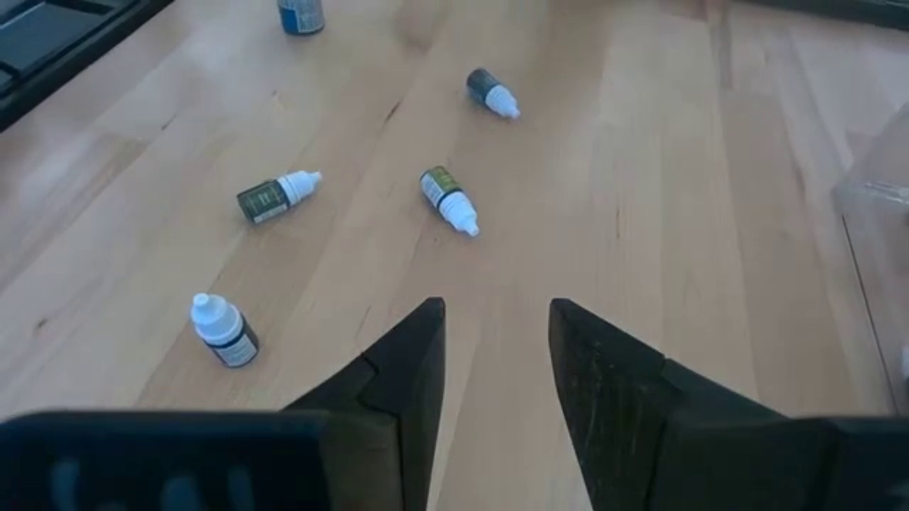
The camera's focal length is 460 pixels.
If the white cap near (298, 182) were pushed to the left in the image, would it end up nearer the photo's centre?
no
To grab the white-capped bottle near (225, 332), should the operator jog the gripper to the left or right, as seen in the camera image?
left
